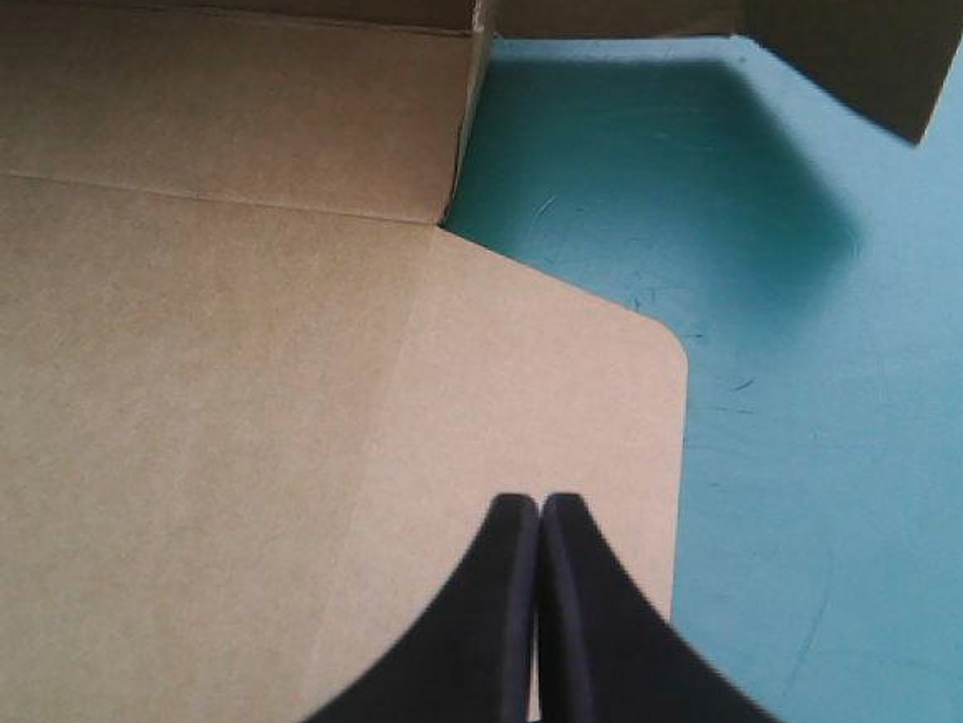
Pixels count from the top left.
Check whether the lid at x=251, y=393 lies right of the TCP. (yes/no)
No.
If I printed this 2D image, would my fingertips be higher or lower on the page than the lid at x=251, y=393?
Lower.
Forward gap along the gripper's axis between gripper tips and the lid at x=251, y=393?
5.6 inches.
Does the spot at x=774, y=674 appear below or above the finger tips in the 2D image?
Below.
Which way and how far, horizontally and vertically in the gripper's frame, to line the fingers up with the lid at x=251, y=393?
Left 3.7 inches, down 1.6 inches.
